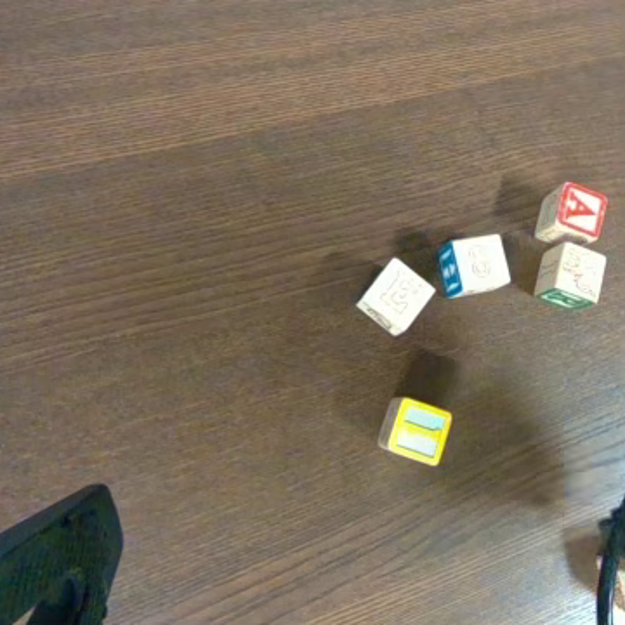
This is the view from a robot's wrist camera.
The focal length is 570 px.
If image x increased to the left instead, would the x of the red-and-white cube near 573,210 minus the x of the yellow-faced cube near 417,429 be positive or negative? Negative.
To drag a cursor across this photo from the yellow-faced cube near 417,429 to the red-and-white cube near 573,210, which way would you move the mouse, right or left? Right.
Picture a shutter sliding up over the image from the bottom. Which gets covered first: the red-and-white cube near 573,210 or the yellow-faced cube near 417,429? The yellow-faced cube.
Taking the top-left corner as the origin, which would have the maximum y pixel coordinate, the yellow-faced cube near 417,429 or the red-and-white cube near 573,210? The yellow-faced cube.
